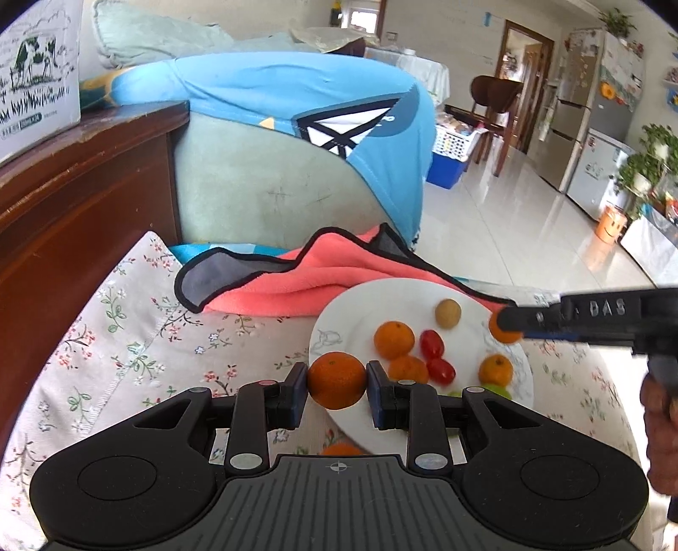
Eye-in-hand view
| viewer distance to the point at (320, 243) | 332 millimetres |
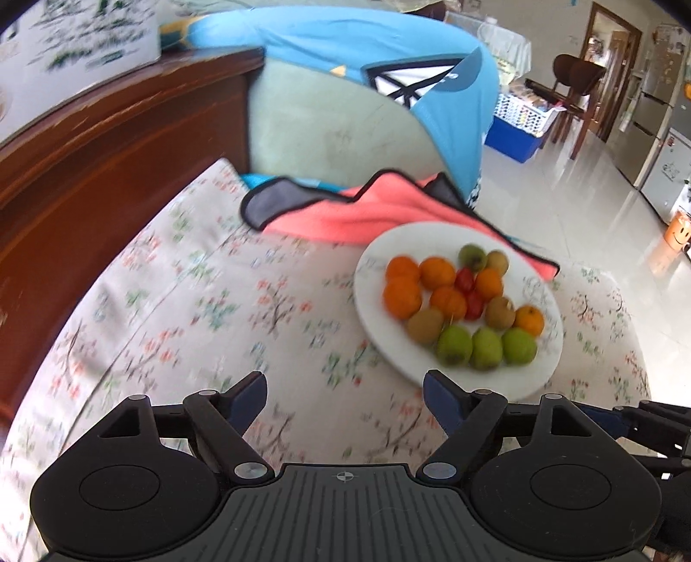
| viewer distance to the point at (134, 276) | 241 millimetres |
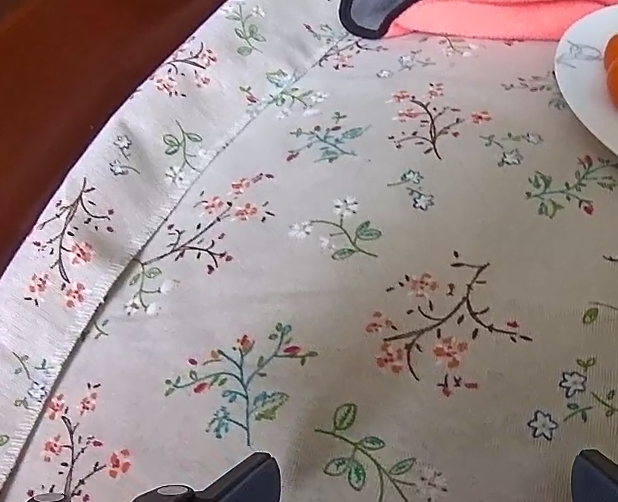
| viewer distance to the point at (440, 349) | 188 millimetres |
